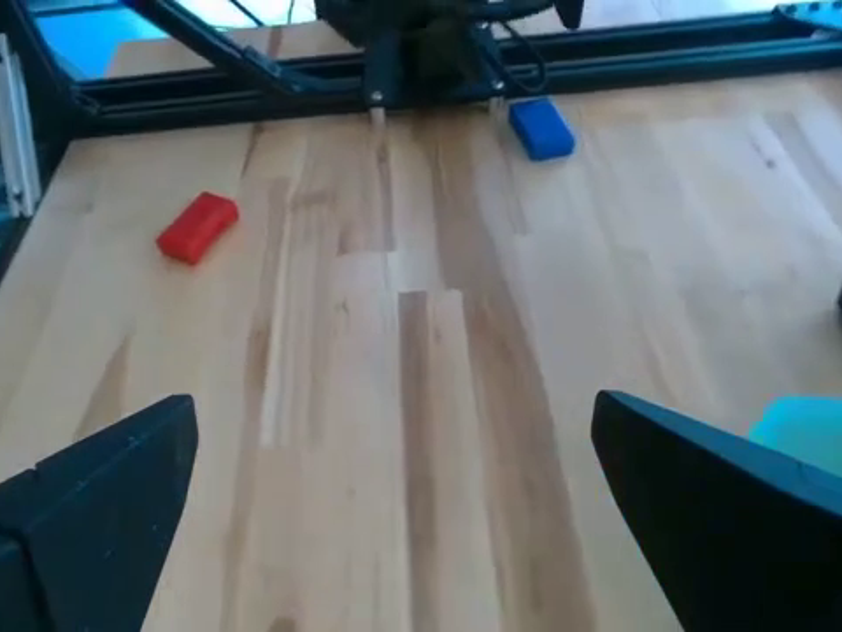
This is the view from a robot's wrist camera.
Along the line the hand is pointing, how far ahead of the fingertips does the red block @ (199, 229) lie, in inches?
13.3 in
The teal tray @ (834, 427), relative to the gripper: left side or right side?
right
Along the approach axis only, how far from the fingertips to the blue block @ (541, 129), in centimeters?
39.7 cm
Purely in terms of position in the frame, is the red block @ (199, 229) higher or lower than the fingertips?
higher
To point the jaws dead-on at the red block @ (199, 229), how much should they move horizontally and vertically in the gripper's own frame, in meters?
left by 0.131 m, then down by 0.036 m
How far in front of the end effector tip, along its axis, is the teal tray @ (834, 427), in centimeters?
13.0 cm
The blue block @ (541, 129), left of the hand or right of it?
right
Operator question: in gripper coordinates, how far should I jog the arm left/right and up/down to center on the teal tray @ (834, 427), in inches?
right by 8.3 in, then down by 3.3 in
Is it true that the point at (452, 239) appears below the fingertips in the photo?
no
